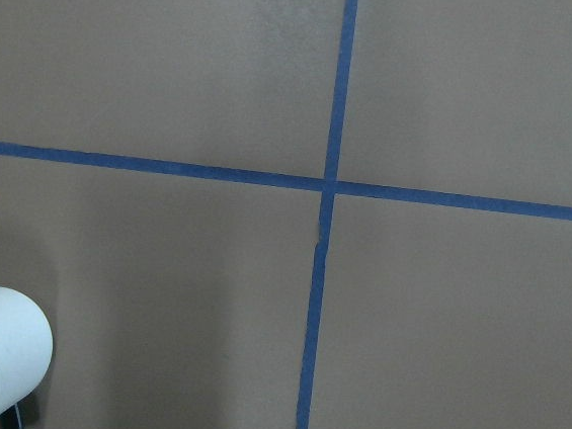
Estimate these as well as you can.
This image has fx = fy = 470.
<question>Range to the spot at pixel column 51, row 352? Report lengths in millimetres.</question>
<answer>347 mm</answer>
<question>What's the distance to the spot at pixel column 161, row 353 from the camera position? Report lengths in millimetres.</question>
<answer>355 mm</answer>
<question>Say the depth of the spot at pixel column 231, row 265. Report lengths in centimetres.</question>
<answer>35.8 cm</answer>
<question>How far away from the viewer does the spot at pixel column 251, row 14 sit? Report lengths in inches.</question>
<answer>14.2 in</answer>
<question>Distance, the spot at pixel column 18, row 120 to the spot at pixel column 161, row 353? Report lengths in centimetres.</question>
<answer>21.0 cm</answer>
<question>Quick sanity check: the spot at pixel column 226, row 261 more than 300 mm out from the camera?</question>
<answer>yes</answer>
